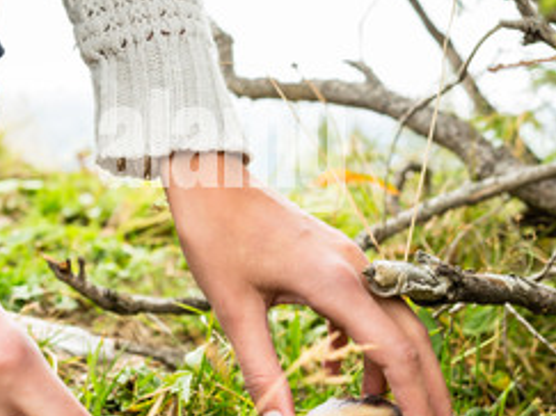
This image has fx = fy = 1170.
Range to the twig at (120, 298)? In mm, please. Number only.
808
Range to the point at (204, 74)? In mm, please. Number only.
610
Range to the point at (225, 211)? In mm, please. Number only.
571
Range to the point at (394, 307)? In mm, please. Number only.
566
Range to the point at (223, 405)? In mm, please. Number only.
704
